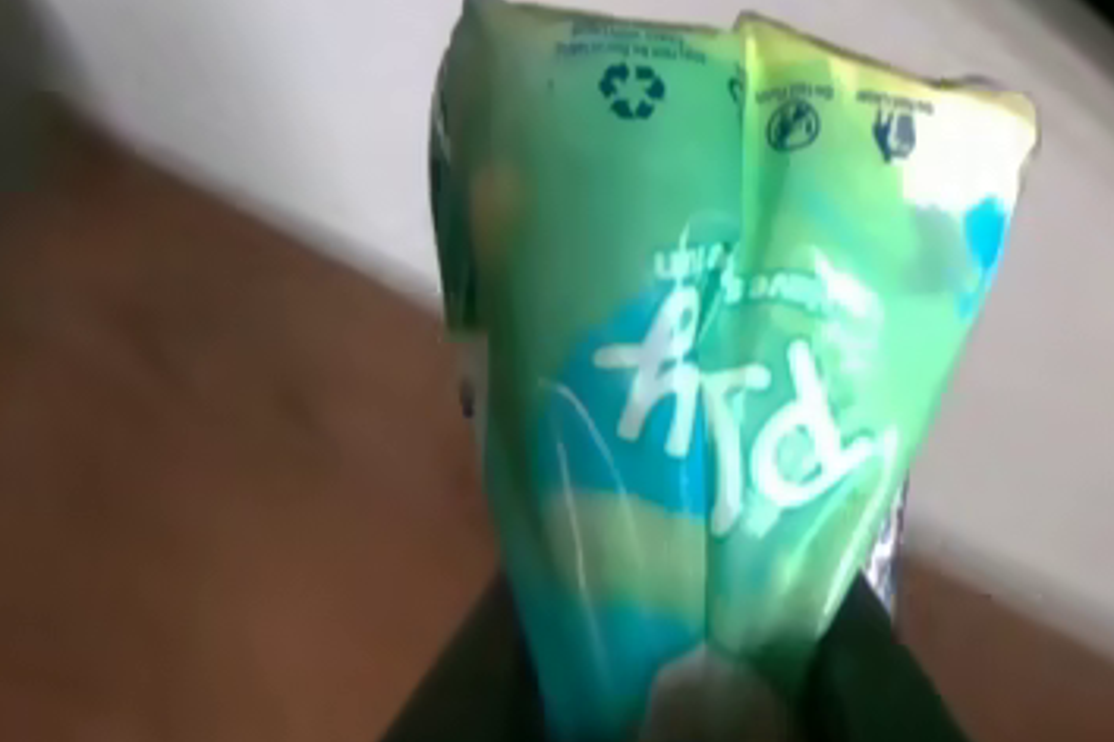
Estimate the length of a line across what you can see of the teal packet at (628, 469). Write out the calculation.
Physical span ≈ 5.4 cm
Edge pixels: (548, 734), (764, 20)
Span in the image = sqrt((764 - 548)^2 + (734 - 20)^2) = 746 px
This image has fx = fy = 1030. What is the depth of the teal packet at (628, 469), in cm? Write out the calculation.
Distance from the camera = focal length * physical span / span in the image = 1030 * 5.4 / 746 = 7.5 cm
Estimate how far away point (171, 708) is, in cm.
45.8
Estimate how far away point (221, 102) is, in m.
0.546
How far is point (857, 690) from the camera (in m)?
0.066
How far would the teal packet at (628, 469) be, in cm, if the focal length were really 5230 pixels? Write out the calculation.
Distance from the camera = focal length * physical span / span in the image = 5230 * 5.4 / 746 = 37.9 cm
